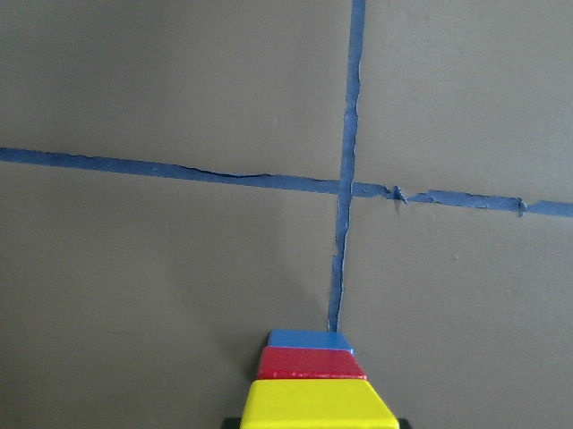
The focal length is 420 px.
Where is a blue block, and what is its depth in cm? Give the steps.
Location: (281, 337)
Edges: (269, 336), (349, 343)
Size in pixels = sqrt((349 - 269)^2 + (343 - 336)^2) = 80 px
Physical size: about 5.1 cm
Depth = focal length * physical size / size in pixels = 420 * 5.1 / 80 = 26.8 cm
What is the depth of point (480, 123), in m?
0.30
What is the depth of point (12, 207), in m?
0.28
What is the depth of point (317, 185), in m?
0.29
